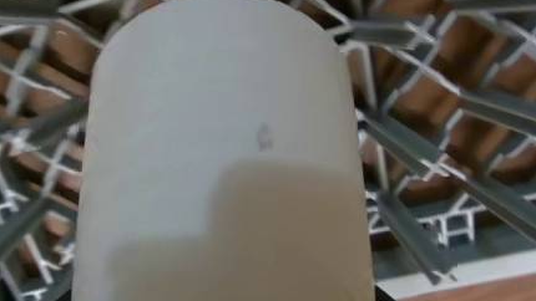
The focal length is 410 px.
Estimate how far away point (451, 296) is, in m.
0.292
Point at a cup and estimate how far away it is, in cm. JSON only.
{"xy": [218, 139], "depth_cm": 7.4}
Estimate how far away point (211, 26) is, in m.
0.083
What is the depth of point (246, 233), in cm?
6.9
